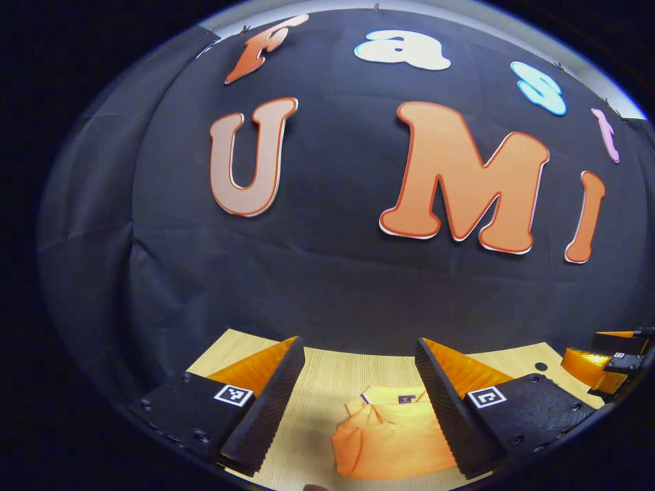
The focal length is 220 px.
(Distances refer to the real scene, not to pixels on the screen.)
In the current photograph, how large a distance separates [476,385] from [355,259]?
14.92 inches

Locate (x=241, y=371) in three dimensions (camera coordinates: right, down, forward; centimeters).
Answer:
(-5.0, 7.5, 9.3)

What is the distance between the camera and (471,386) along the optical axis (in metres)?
0.06

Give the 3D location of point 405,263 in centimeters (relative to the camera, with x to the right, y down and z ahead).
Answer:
(16.0, 4.2, 42.7)

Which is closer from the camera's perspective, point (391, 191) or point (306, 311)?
point (391, 191)

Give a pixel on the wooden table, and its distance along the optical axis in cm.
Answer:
[327,382], 41.6 cm

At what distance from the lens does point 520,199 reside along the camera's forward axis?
0.31 metres

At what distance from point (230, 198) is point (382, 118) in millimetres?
375

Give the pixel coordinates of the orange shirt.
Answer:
(389, 440)

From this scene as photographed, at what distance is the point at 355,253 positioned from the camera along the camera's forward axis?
43.6cm

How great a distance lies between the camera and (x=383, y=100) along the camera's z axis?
33.6 cm

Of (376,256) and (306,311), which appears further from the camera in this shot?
(306,311)

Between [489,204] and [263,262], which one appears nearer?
[489,204]

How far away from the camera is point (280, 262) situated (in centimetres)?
47.4

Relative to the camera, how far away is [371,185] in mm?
387

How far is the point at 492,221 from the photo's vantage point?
348mm

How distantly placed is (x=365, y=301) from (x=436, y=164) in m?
0.36

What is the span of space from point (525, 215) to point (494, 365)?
1.575 ft

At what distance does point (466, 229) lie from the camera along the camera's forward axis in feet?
1.22
